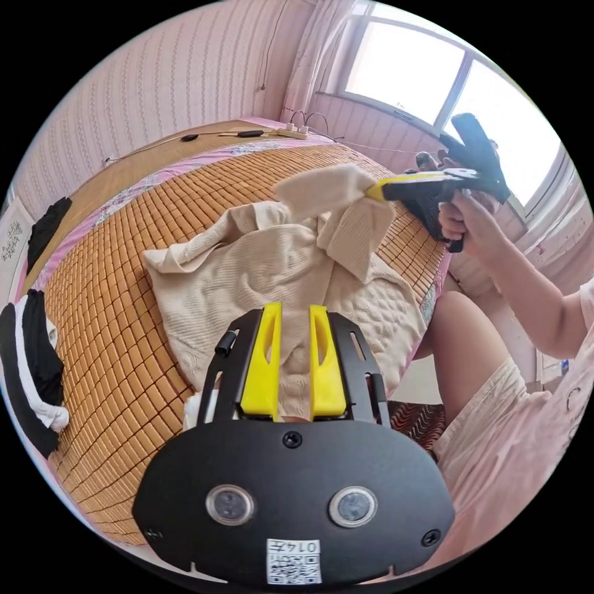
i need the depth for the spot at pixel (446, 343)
roughly 0.328 m
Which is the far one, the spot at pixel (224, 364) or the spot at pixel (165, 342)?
the spot at pixel (165, 342)
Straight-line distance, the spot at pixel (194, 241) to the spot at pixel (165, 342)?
roughly 0.163 m
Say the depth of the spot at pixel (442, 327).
roughly 0.348 m
